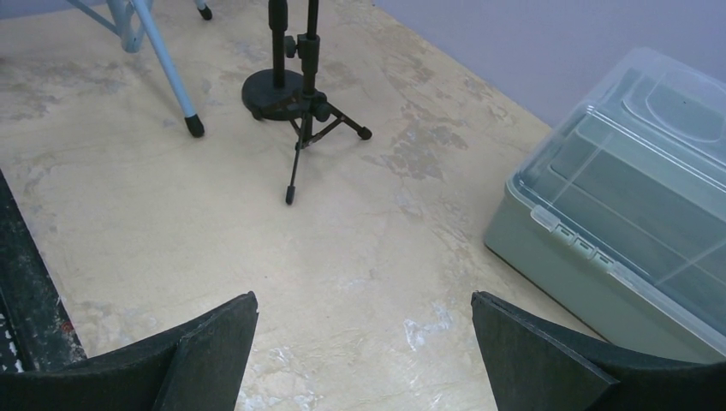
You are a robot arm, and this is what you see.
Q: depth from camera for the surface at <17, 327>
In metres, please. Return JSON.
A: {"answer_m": 0.32}
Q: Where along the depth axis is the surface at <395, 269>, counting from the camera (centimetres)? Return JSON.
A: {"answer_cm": 42}
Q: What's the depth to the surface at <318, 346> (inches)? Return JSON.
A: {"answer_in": 14}
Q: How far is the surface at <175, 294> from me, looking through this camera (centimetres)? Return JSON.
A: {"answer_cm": 36}
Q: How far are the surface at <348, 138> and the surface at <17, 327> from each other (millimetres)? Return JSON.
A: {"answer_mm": 409}
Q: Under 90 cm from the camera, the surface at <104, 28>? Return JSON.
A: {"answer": true}
